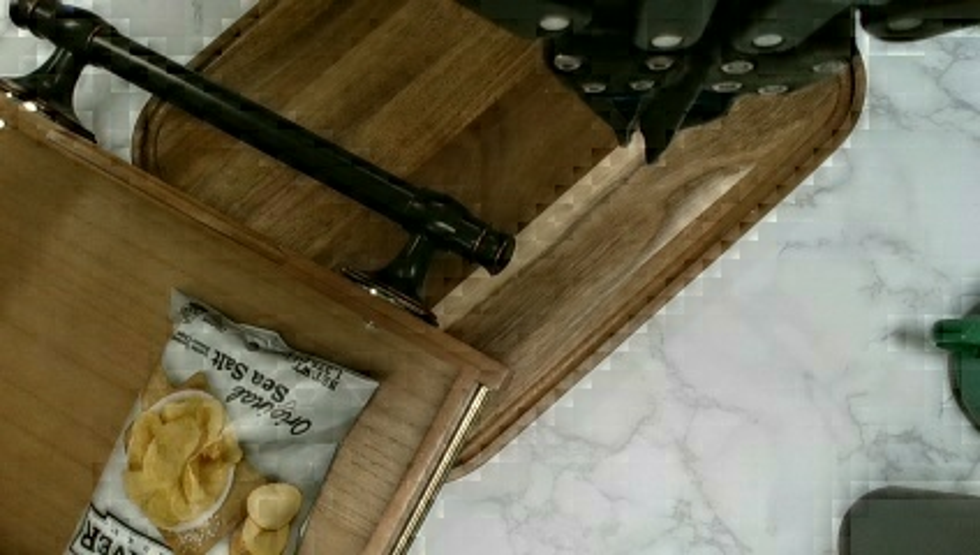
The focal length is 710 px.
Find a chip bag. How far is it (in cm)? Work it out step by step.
Pixel: (246, 410)
Edge pixels: (127, 423), (312, 501)
Apparent size = √((312 − 127)² + (501 − 423)²) = 201 px
Actual size ≈ 10.4 cm
Depth = focal length × actual size / apparent size = 710 × 10.4 / 201 = 36.7 cm
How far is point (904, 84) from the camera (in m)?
0.45
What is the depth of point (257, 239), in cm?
34.5
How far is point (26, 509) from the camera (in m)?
0.40
